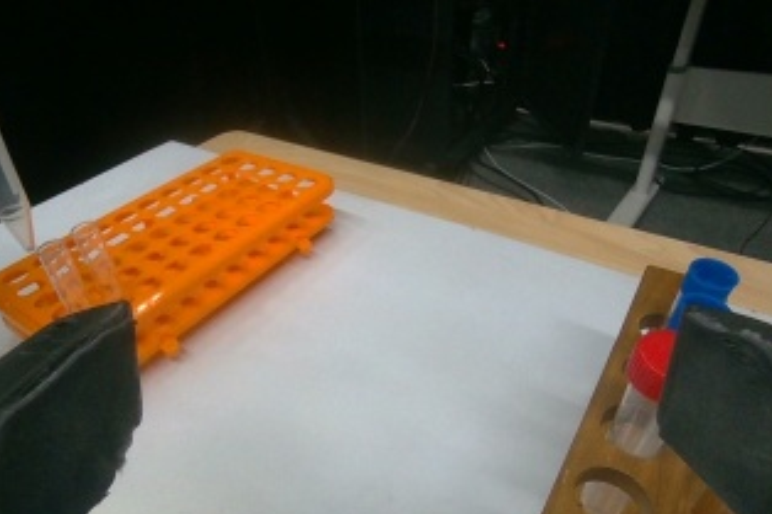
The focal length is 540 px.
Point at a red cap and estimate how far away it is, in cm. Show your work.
Pixel: (650, 360)
Edge pixels: (641, 391), (657, 329)
Apparent size = sqrt((657 - 641)^2 + (391 - 329)^2) = 64 px
Actual size: about 1.9 cm
Depth = focal length * actual size / apparent size = 540 * 1.9 / 64 = 16.0 cm
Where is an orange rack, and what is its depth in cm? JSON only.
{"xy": [215, 225], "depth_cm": 39.3}
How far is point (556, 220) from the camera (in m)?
0.484
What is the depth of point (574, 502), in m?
0.168
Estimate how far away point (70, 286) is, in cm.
30.2
